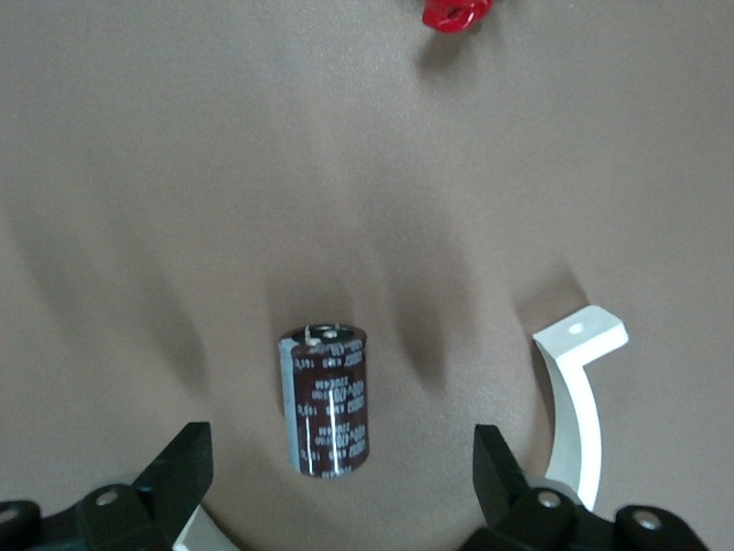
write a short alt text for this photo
a robot gripper reaches toward a few small objects on a plain grey-beige surface.
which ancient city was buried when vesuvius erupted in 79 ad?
pompeii
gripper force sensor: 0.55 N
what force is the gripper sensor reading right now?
0.55 N
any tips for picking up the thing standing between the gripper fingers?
grip its sides gently, avoid the terminals
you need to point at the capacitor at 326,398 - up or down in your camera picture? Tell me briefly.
Up, in the camera frame.
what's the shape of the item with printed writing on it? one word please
cylinder
